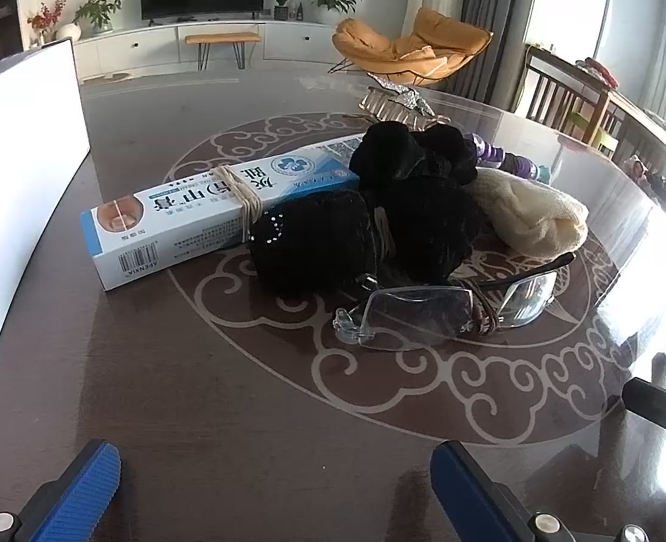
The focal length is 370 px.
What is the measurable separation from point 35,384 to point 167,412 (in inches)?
2.36

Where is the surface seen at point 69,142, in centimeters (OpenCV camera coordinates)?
(-17.9, -10.2, 20.4)

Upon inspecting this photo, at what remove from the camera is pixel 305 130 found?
30.7 cm

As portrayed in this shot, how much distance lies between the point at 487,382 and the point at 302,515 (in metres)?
0.10

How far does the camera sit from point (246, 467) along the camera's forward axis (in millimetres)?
105

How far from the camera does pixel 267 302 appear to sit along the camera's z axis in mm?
157

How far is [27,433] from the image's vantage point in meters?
0.09

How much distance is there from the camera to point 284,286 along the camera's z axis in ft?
0.52

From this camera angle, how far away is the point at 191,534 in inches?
3.32

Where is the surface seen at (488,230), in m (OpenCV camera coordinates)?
(0.107, -0.031, 0.240)

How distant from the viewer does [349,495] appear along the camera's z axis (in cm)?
10.4

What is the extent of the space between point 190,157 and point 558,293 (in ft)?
0.87

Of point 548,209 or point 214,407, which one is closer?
point 214,407

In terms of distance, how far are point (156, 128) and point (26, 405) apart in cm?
26.1

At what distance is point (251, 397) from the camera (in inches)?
4.88

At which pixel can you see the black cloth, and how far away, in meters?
(402,203), 0.169 meters

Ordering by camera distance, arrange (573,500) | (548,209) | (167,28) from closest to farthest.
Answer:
(573,500), (548,209), (167,28)

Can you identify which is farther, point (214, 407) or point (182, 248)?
point (182, 248)
